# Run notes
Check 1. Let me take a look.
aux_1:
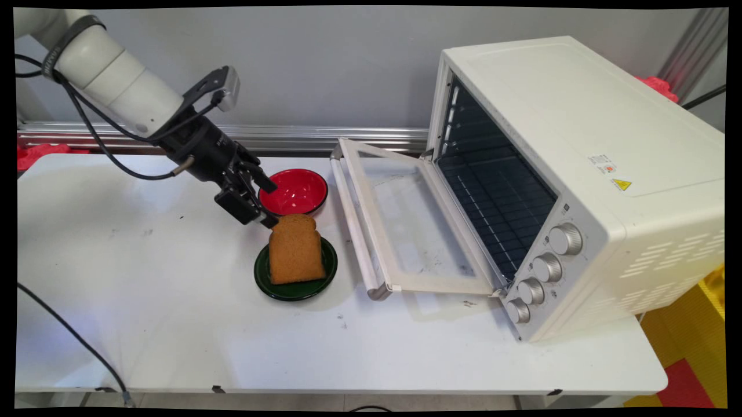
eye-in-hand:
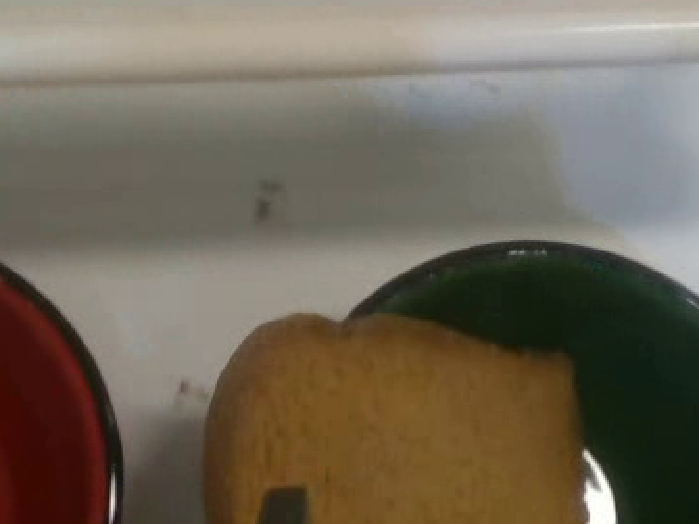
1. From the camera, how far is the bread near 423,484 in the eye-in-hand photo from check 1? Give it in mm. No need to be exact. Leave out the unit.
315
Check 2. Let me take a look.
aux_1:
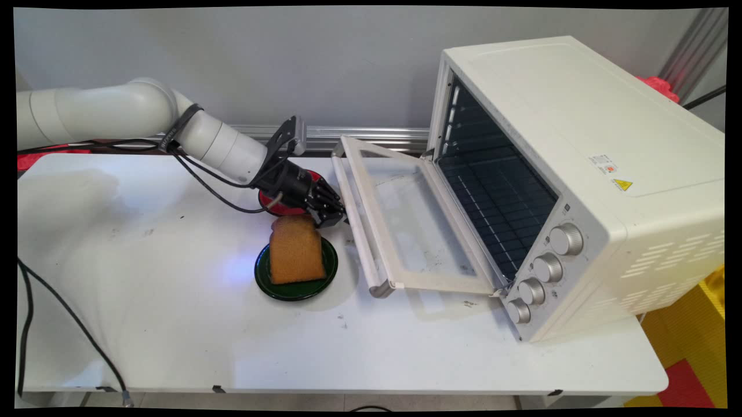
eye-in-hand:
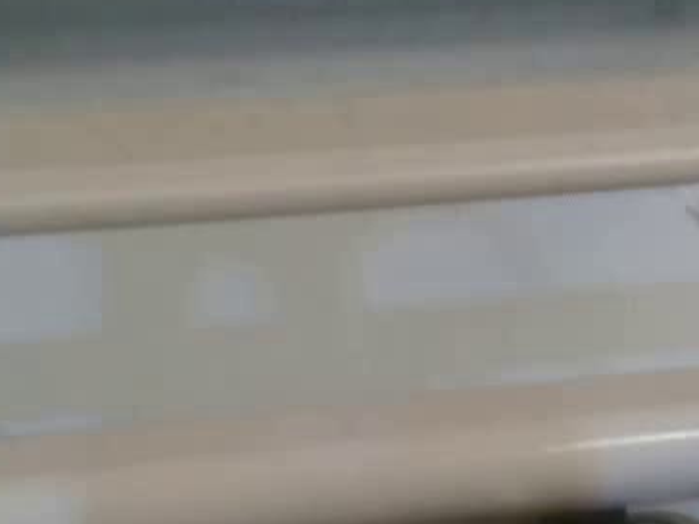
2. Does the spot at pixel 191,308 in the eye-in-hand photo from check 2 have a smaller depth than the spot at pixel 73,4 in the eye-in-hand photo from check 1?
Yes.
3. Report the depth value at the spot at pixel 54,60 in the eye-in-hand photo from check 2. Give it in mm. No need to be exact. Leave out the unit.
373
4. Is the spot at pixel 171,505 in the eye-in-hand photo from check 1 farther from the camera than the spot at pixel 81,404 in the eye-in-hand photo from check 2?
Yes.
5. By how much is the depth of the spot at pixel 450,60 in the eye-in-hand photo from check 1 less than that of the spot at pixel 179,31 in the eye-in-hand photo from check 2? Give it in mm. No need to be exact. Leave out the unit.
75
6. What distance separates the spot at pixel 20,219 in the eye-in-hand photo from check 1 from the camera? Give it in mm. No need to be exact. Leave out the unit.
395
